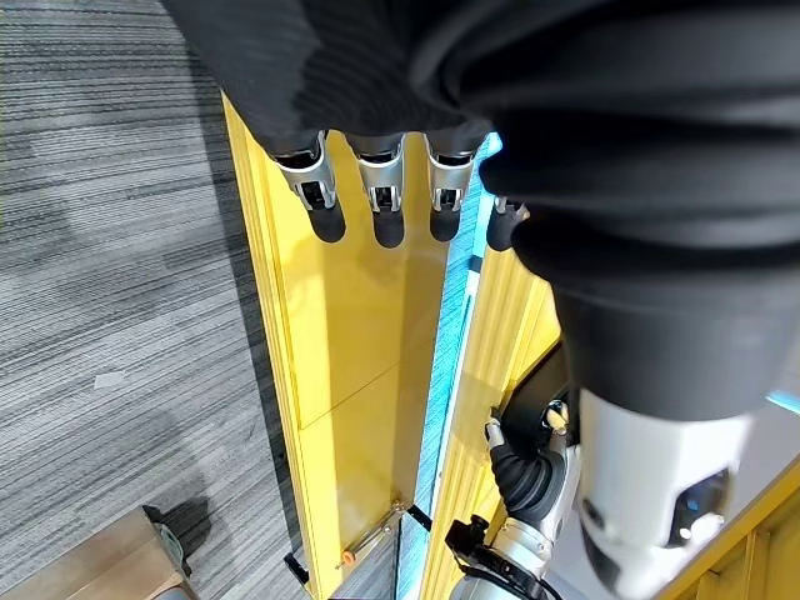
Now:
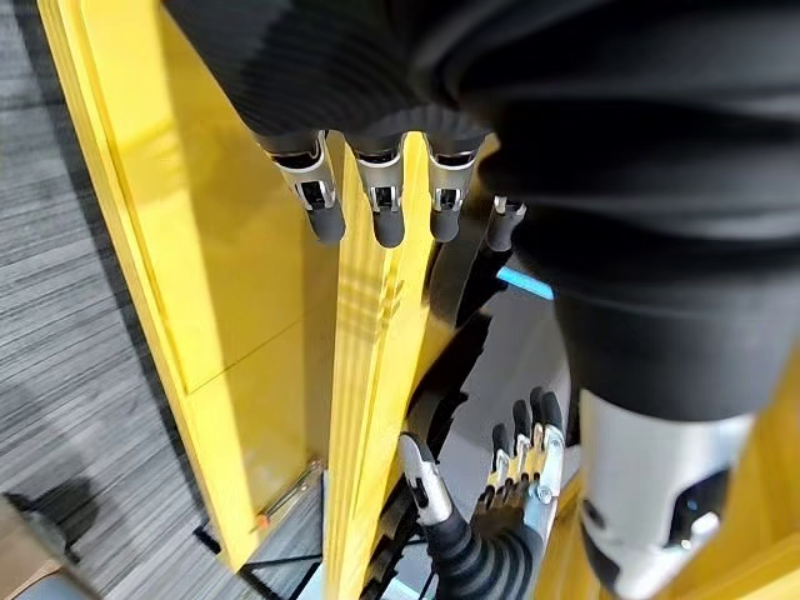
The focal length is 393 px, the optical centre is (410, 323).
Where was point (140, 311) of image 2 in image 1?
[272, 353]
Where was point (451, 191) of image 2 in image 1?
on the gripper
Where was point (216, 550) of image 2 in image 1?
[304, 579]
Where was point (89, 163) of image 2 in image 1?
[250, 232]
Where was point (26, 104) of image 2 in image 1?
[202, 182]
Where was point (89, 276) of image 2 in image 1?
[231, 320]
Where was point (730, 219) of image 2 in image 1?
on the gripper
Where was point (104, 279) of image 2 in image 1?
[242, 323]
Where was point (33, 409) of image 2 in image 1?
[174, 432]
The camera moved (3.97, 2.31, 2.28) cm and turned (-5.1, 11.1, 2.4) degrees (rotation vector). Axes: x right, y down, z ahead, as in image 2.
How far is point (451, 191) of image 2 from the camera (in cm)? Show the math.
Match in image 1: it moves with the camera, so can't triangulate
Estimated depth ≈ 15.0 cm
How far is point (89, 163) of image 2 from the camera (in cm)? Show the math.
Match in image 1: (250, 232)
Lens distortion: small
Without the rotation = (250, 232) rotated by (5.1, -11.1, -2.4) degrees = (141, 191)
Parallax in x = 141 - 89 = 52 px
Pixels from centre = 141 - 410 = -269 px
Depth = (focal length * move right - pixels from centre * move ahead) / parallax = (393 * 3.97 - (-269) * 2.28) / 52 = (1560.21 - (-613.32)) / 52 = 2173.53 / 52 = 41.8 cm
